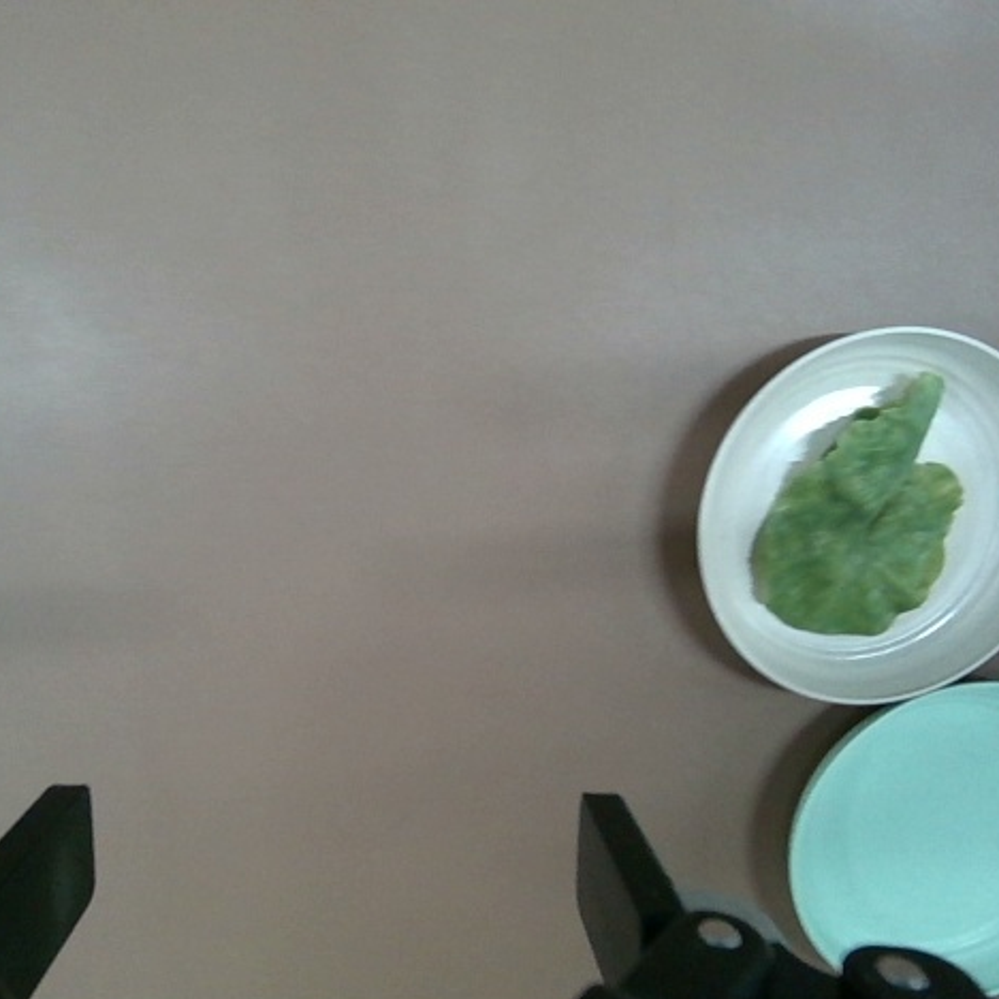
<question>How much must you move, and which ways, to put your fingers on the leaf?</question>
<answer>right 25.3 centimeters, up 2.0 centimeters, forward 27.4 centimeters</answer>
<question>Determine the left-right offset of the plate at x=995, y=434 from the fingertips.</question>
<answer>right 32.9 centimeters</answer>
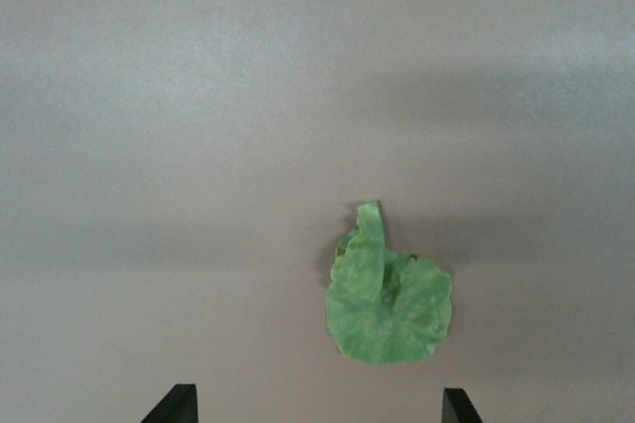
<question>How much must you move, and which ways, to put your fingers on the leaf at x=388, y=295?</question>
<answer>right 4.4 centimeters, up 1.0 centimeters, forward 18.2 centimeters</answer>
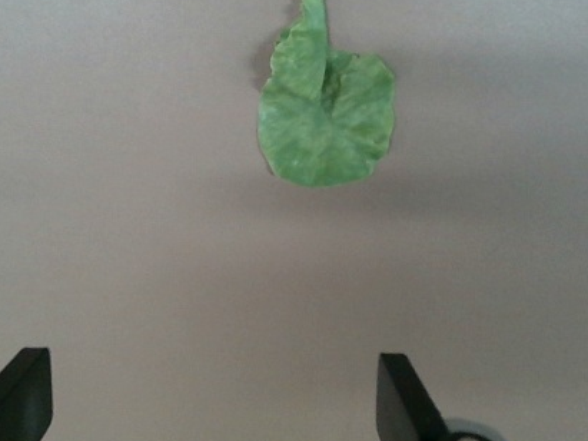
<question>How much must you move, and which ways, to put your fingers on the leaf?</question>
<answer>right 6.8 centimeters, up 7.9 centimeters, forward 26.6 centimeters</answer>
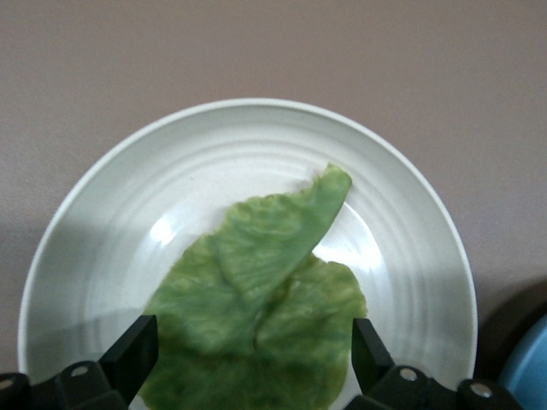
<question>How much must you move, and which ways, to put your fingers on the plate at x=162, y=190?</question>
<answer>left 4.5 centimeters, up 7.1 centimeters, forward 0.3 centimeters</answer>
